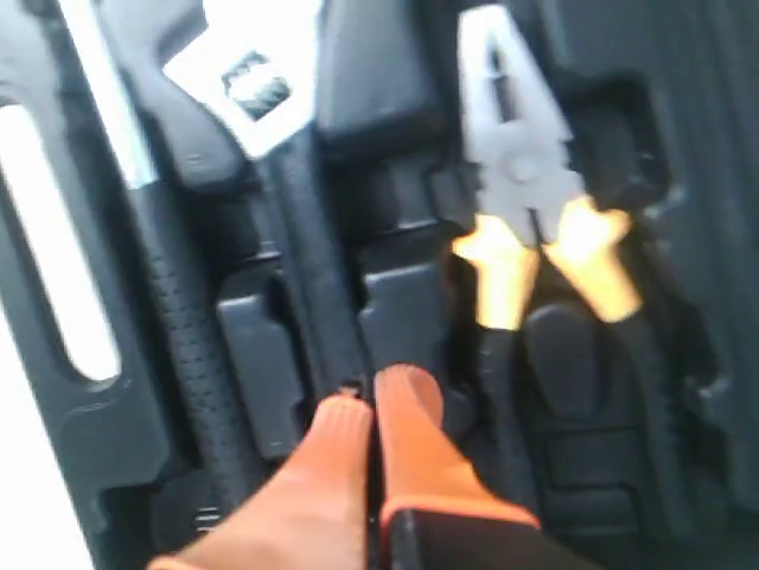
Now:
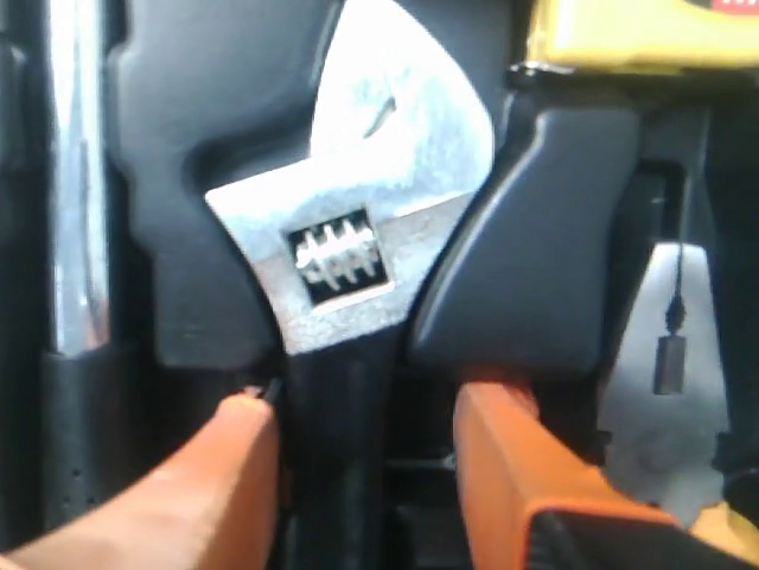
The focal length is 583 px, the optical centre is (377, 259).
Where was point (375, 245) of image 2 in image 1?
[274, 73]
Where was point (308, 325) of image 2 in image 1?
[257, 137]
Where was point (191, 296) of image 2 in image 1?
[184, 138]
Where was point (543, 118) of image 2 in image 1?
out of view
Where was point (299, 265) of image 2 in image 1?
[237, 98]
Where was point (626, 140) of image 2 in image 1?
out of view
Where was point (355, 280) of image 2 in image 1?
[273, 98]
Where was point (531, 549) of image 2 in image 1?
on the gripper
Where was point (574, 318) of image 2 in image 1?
[415, 79]
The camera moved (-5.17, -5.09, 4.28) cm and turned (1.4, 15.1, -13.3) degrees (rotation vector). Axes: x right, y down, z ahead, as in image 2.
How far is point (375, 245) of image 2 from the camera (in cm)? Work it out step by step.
Match in image 1: (274, 73)
Lens distortion: small
Without the rotation = (274, 73) rotated by (-1.4, -15.1, 13.3) degrees = (156, 37)
Shift in x = 156 - 375 = -219 px
Pixels from centre = 156 - 377 = -221 px
Depth = (focal length * move right - pixels from centre * move ahead) / shift = (583 * (-5.17) - (-221) * 4.28) / (-219) = (-3014.11 - (-945.88)) / (-219) = -2068.23 / (-219) = 9.4 cm
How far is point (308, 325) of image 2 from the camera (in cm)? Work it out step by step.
Match in image 1: (257, 137)
Lens distortion: small
Without the rotation = (257, 137) rotated by (-1.4, -15.1, 13.3) degrees = (120, 97)
Shift in y = 97 - 325 = -228 px
Pixels from centre = 97 - 259 = -162 px
Depth = (focal length * move down - pixels from centre * move ahead) / shift = (583 * (-5.09) - (-162) * 4.28) / (-228) = (-2967.47 - (-693.36)) / (-228) = -2274.11 / (-228) = 10.0 cm
